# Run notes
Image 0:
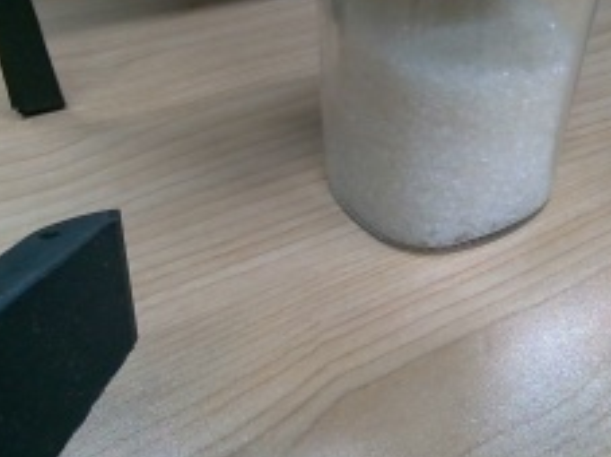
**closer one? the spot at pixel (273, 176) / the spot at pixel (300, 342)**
The spot at pixel (300, 342)

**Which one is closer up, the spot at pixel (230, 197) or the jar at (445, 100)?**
The jar at (445, 100)

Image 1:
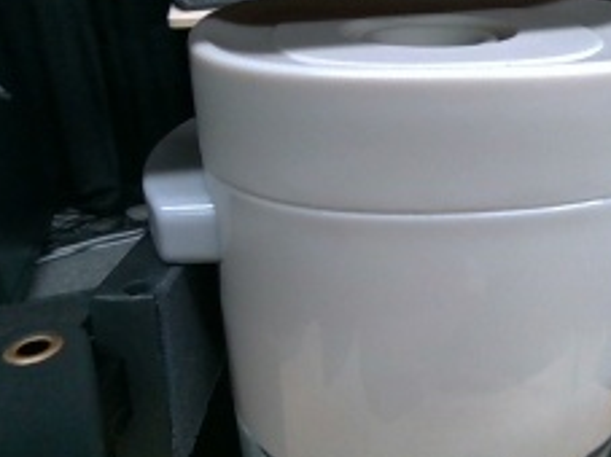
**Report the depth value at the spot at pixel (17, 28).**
Around 177.4 centimeters

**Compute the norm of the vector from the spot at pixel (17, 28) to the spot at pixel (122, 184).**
Around 59.2 centimeters

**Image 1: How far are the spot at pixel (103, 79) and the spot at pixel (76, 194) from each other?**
Around 41.5 centimeters

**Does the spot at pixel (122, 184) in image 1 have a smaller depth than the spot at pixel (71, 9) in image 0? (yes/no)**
No

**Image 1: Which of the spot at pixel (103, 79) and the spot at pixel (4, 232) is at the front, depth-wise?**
The spot at pixel (4, 232)

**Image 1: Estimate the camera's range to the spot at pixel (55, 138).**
Around 196.4 centimeters

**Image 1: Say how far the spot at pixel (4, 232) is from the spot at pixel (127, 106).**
Around 62.8 centimeters

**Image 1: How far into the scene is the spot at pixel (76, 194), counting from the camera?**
Around 207.4 centimeters

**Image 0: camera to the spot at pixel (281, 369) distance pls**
Around 17.0 centimeters

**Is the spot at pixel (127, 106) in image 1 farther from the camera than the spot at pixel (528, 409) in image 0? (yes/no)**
Yes

